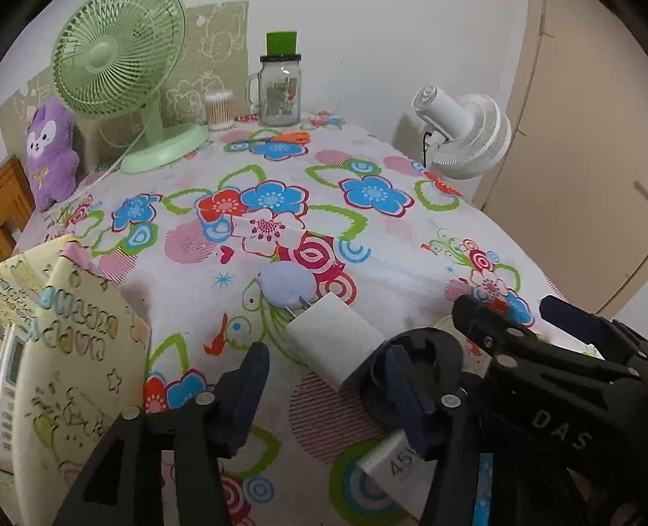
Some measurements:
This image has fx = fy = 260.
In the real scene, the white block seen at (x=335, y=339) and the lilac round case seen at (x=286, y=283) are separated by 6 cm, point to point.
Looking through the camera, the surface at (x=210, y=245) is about 22 cm away.
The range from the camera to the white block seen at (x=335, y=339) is 14 cm.
